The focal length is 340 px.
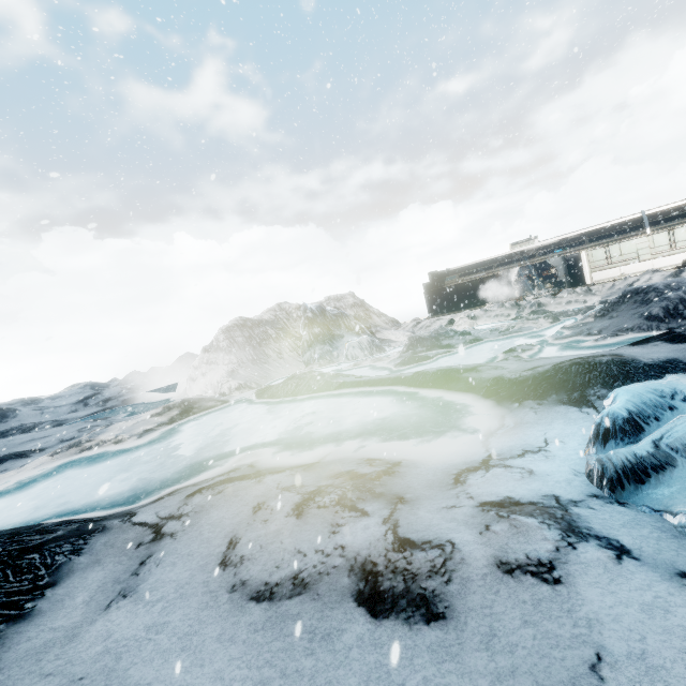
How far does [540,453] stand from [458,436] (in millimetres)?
2105

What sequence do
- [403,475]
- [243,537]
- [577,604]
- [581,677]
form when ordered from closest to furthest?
1. [581,677]
2. [577,604]
3. [243,537]
4. [403,475]

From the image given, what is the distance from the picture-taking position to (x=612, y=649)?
237cm

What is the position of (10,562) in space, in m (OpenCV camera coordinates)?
(-5.09, 3.36, 5.25)

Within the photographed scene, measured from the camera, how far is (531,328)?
19.0m

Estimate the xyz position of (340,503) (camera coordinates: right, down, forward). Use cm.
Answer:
(-4, 236, 505)

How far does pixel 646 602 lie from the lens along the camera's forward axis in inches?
102

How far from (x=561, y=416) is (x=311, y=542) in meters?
5.47

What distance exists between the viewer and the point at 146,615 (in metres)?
4.00

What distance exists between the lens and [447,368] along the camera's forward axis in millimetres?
12484

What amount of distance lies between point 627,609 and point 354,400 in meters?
11.1

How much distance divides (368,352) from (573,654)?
22006 millimetres

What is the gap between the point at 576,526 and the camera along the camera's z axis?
3537 mm

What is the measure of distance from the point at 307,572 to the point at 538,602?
2.32 metres

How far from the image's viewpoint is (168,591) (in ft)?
14.1

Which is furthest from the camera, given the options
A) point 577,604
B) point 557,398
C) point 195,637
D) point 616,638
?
point 557,398

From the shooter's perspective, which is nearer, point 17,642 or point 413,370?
point 17,642

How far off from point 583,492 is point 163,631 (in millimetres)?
5099

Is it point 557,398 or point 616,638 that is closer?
point 616,638

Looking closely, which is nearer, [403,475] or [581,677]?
[581,677]

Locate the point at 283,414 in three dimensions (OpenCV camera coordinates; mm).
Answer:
(-2480, 2971, 14297)

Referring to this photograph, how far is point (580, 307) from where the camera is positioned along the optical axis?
23656 millimetres

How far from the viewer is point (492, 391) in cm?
937
